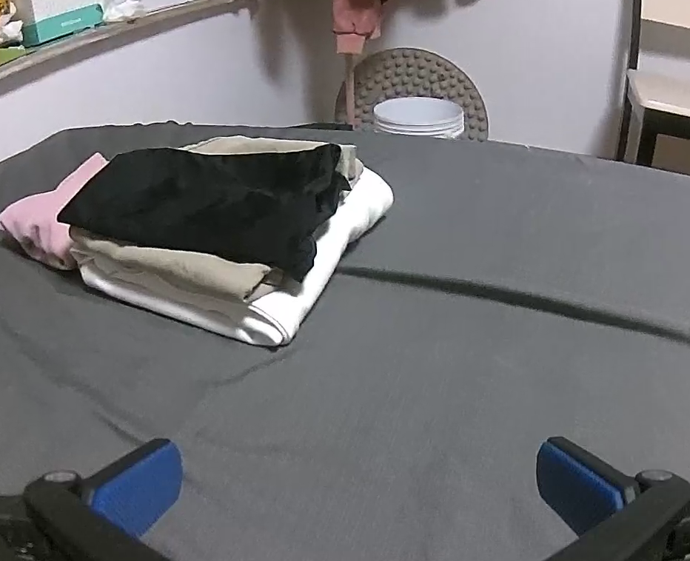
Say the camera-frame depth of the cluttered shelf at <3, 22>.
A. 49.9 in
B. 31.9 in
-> B
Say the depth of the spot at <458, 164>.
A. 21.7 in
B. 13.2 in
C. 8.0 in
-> A
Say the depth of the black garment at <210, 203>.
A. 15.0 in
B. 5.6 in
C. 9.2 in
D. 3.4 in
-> A
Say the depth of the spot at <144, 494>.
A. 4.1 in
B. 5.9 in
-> A
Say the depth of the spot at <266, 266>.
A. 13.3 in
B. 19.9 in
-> A
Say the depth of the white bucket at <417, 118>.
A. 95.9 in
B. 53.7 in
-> B
